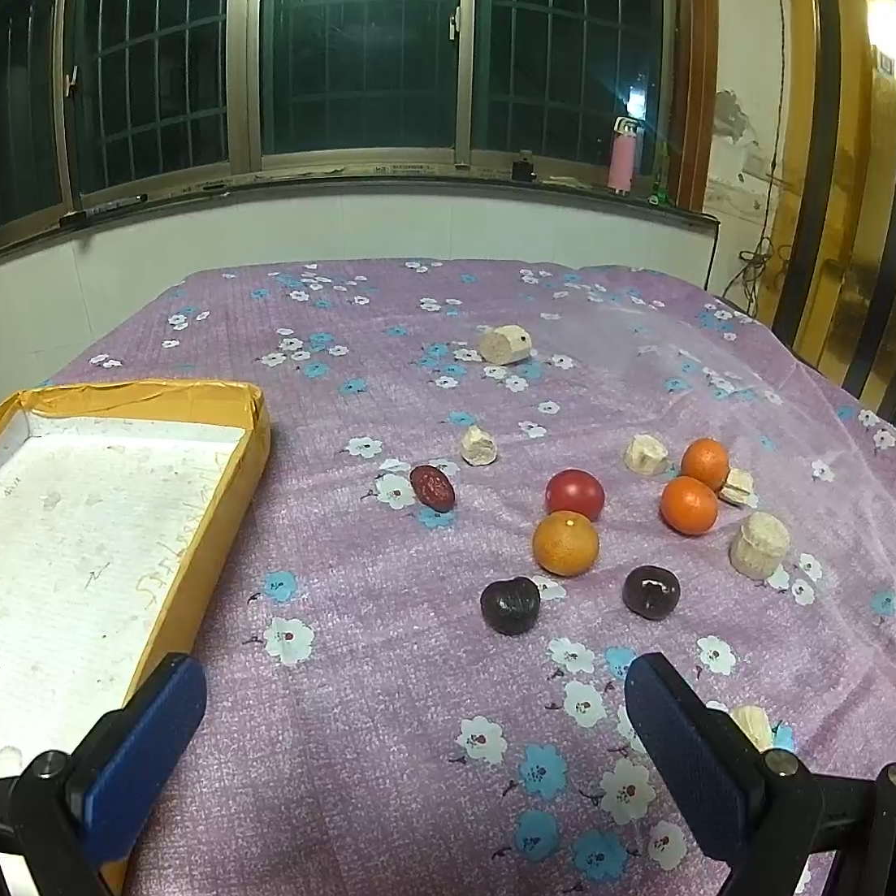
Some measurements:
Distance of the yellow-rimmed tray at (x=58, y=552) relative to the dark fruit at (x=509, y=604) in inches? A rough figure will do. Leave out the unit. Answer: 9
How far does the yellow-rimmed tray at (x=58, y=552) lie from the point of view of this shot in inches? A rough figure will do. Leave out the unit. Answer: 9
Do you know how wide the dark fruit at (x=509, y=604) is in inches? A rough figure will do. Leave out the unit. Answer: 1
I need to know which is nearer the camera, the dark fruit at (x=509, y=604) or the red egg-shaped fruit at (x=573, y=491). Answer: dark fruit
